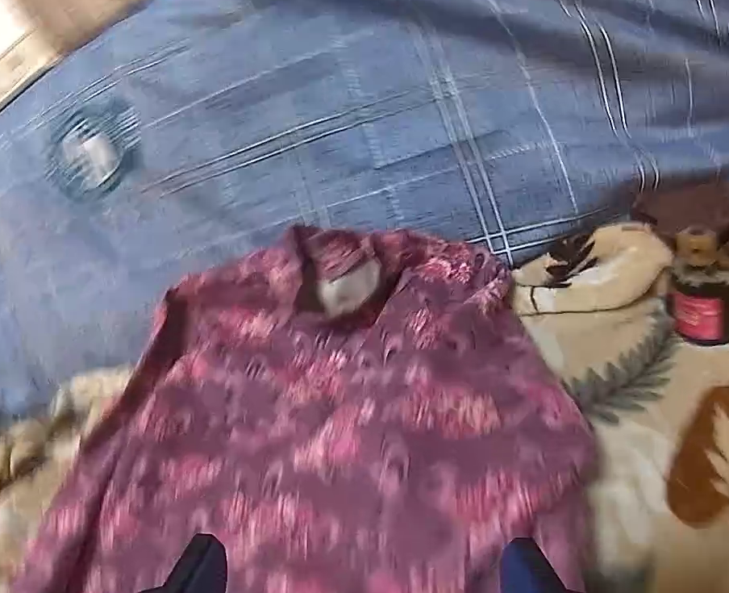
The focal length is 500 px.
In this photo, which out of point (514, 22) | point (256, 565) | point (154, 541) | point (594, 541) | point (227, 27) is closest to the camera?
point (594, 541)

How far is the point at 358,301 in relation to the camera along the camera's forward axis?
1.447 ft

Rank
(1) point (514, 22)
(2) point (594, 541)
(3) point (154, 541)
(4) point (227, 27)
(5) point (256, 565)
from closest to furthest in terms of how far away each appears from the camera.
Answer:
1. (2) point (594, 541)
2. (5) point (256, 565)
3. (3) point (154, 541)
4. (1) point (514, 22)
5. (4) point (227, 27)

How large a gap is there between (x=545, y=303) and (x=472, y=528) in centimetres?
23.2

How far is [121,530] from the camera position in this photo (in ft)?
1.10

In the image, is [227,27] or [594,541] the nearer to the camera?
[594,541]

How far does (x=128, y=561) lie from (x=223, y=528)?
0.09 m

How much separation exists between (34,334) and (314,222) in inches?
16.52

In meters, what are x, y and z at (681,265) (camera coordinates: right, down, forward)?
(0.256, -0.039, 0.347)

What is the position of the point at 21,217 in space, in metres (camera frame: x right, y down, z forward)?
(-0.443, -0.131, 0.537)

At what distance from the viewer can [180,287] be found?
0.48m

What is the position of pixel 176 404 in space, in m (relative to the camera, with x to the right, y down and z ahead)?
(-0.176, 0.095, 0.432)

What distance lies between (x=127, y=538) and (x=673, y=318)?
0.48 metres

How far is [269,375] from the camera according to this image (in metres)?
0.44

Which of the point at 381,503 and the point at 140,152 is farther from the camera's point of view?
the point at 140,152

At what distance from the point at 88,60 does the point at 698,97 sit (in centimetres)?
65.3

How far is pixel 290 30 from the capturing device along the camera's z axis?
1.440ft

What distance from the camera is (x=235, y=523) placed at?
1.026 feet

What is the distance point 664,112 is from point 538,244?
7.51 inches

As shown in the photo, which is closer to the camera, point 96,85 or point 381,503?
point 381,503

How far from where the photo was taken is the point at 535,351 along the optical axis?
35.6 cm

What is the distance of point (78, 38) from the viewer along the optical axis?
540 millimetres

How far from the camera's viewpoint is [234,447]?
1.289 feet
